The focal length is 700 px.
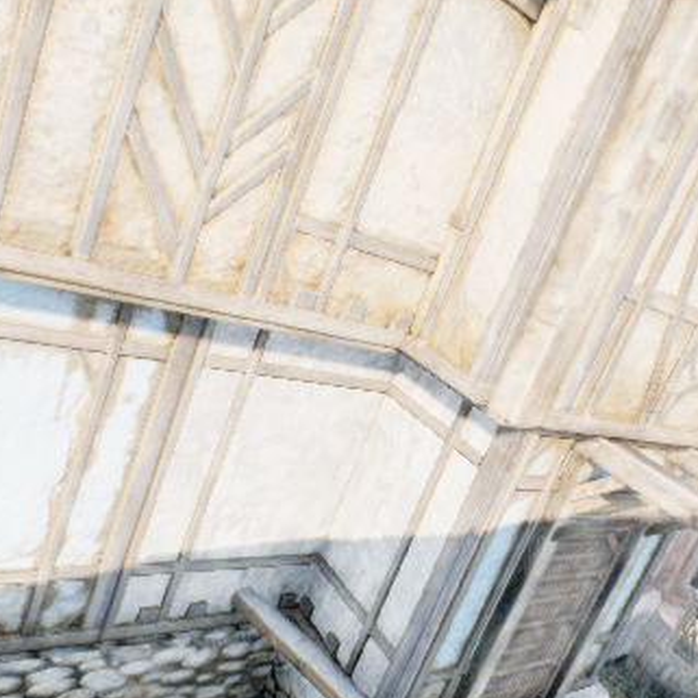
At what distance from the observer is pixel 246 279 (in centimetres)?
429

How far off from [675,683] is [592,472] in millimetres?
5555

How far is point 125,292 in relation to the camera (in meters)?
3.92

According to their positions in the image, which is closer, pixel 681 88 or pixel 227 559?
pixel 681 88

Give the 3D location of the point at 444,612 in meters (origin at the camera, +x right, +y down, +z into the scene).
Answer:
(0.75, 2.01, 5.24)

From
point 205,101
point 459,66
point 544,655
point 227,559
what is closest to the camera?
point 205,101

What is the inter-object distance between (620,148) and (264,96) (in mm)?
2092

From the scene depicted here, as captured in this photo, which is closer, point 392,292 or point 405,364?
point 392,292

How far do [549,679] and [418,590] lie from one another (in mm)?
2212

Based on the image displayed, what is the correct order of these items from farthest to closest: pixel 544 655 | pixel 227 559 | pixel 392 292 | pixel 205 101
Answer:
pixel 544 655 → pixel 227 559 → pixel 392 292 → pixel 205 101

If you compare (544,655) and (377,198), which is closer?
(377,198)

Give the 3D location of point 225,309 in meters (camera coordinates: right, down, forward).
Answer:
(-0.73, -0.23, 4.28)

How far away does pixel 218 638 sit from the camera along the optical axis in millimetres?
6112

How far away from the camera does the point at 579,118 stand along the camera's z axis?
4.21 metres

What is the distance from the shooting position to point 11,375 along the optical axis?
4.45m

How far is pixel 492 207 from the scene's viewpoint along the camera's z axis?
4.67 m

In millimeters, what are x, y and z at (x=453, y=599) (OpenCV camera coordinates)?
(813, 1901, 5199)

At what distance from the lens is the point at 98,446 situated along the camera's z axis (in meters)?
4.95

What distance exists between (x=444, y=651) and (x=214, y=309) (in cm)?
331

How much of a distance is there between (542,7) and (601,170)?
51.2 inches

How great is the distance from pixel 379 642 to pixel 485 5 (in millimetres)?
4825

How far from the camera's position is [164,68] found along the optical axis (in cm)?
357

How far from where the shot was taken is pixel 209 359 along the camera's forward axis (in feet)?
16.6
